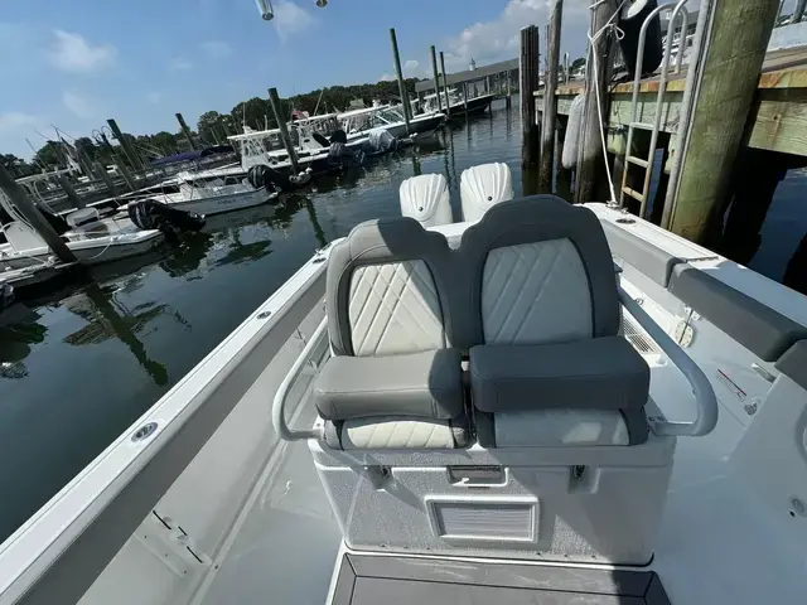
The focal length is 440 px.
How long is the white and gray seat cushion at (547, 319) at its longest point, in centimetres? Probably 77 cm.
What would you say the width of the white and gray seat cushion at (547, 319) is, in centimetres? Approximately 47 cm.
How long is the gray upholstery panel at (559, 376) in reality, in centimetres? Around 53 cm long.
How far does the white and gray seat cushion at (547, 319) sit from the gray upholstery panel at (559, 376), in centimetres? It's about 19 cm.
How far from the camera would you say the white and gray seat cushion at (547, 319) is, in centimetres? 139 cm.
